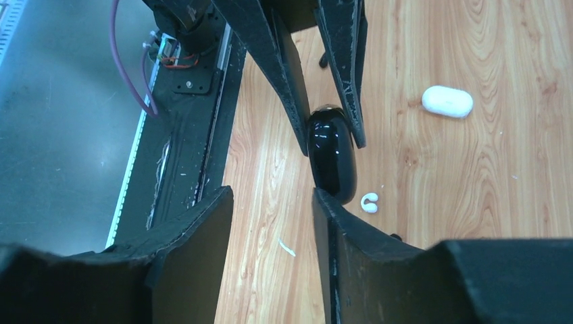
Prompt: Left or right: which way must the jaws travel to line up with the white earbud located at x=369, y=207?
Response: right

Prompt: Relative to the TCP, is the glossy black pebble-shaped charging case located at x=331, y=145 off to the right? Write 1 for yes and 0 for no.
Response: 1

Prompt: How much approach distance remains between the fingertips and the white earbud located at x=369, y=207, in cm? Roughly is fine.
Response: about 12 centimeters

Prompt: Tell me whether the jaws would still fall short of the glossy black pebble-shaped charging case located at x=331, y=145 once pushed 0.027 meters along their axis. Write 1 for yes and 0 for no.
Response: 0

